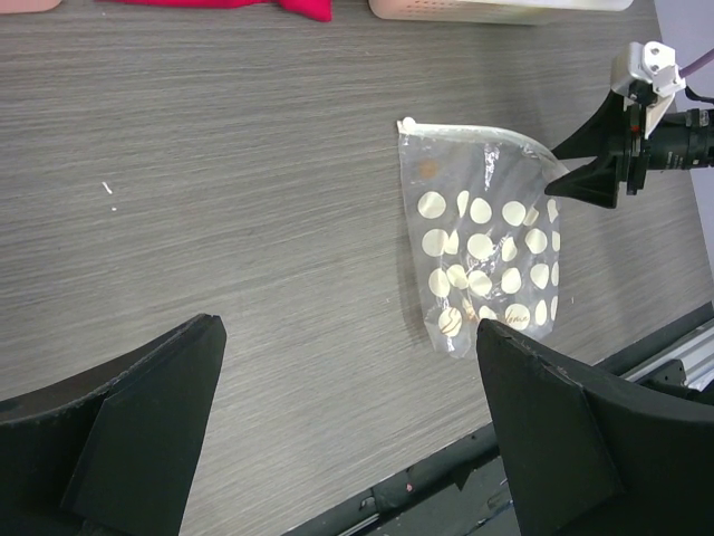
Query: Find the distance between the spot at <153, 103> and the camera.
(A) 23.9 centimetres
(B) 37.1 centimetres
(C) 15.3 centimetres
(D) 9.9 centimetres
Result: B
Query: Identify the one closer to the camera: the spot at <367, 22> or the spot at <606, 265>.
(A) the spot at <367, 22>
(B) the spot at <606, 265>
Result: A
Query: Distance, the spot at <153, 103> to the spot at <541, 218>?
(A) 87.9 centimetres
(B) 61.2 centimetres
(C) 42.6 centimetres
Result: C
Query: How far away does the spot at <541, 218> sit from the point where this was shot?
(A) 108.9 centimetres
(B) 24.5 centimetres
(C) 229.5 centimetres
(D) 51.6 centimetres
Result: D
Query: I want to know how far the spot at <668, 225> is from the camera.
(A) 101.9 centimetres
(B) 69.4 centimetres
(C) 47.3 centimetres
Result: B
